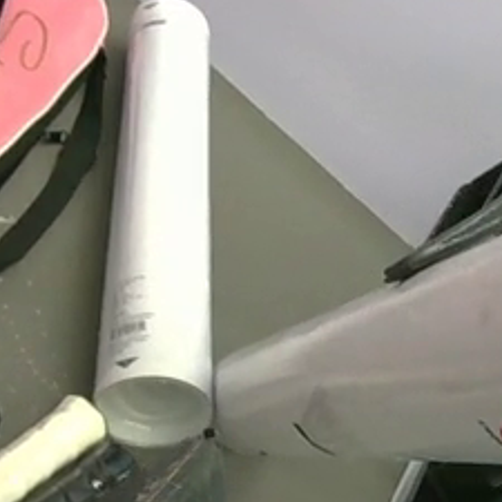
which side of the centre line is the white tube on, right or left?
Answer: left
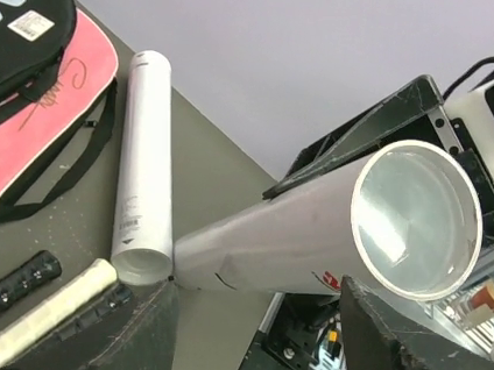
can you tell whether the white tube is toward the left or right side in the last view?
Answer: left
